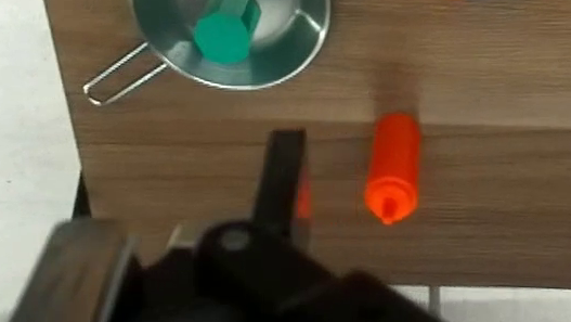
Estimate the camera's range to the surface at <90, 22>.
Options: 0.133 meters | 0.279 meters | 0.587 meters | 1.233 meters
0.587 meters
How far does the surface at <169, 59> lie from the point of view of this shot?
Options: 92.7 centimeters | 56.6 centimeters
56.6 centimeters
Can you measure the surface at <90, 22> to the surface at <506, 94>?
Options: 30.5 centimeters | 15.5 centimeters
30.5 centimeters
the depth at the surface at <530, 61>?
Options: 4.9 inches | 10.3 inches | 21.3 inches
21.3 inches
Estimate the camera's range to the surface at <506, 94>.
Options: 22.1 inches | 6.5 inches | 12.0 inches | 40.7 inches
22.1 inches
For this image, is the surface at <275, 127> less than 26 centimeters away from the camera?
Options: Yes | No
No
